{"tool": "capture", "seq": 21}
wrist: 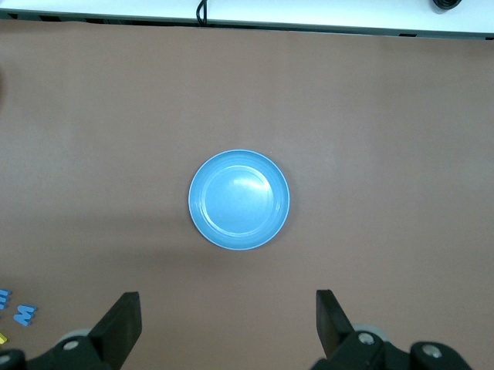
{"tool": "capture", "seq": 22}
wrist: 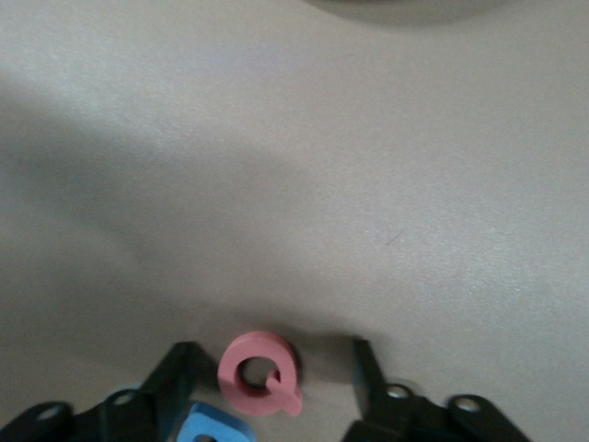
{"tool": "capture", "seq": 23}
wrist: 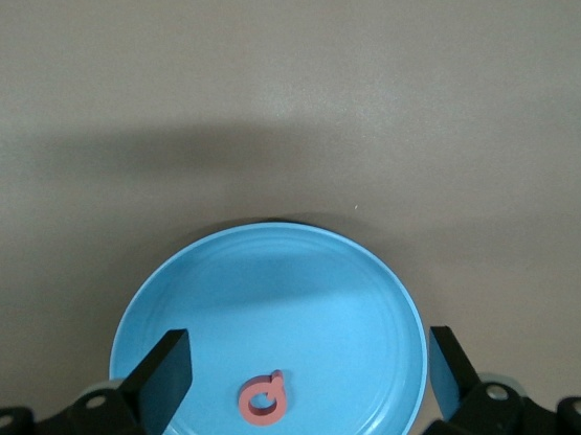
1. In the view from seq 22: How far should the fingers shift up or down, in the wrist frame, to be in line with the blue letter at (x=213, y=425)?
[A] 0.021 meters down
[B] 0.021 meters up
[A]
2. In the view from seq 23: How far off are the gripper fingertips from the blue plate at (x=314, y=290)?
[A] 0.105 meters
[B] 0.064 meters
[A]
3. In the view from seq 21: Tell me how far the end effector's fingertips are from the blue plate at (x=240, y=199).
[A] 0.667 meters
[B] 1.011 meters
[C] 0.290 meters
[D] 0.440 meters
[D]
